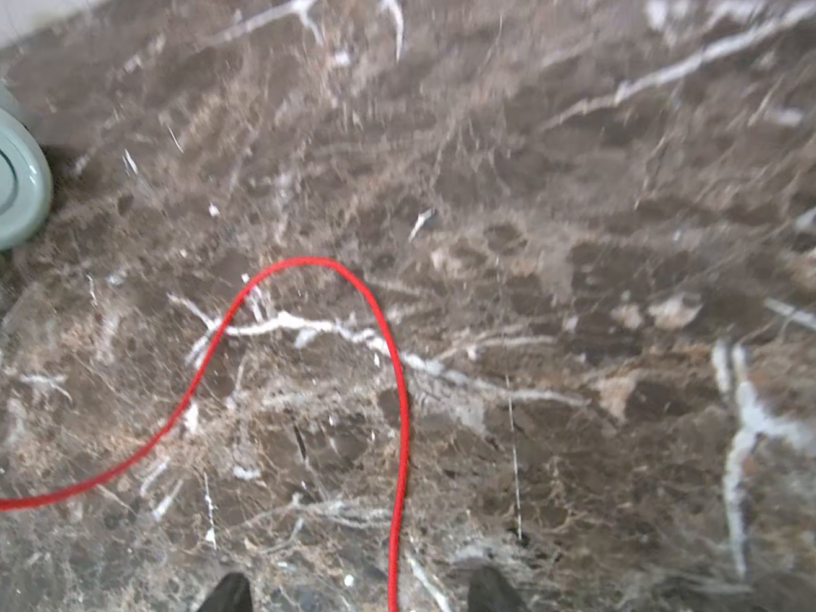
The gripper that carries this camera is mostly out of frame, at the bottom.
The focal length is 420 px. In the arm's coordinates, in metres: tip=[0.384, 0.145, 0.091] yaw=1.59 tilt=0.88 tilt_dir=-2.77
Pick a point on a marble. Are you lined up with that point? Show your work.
Marble: pixel (629, 192)
Spot straight below the gripper: (433, 558)
Gap right in the picture ~ 0.092 m
Gap up in the picture ~ 0.131 m
Picture right, in the arm's axes = (cos(yaw), sin(yaw)) = (cos(1.59), sin(1.59)) = (-0.019, 1.000)
Picture up, in the arm's axes = (-sin(yaw), cos(yaw)) = (-1.000, -0.019)
Move = gap right * picture right + gap up * picture up = 0.092 * (-0.019, 1.000) + 0.131 * (-1.000, -0.019) = (-0.133, 0.090) m
Goal = tip + move = (0.384, 0.145) + (-0.133, 0.090) = (0.251, 0.235) m
Length of the move = sqrt((-0.133)**2 + 0.090**2) = 0.161 m
Lined up (within 0.02 m)? 0.161 >= 0.02, so no
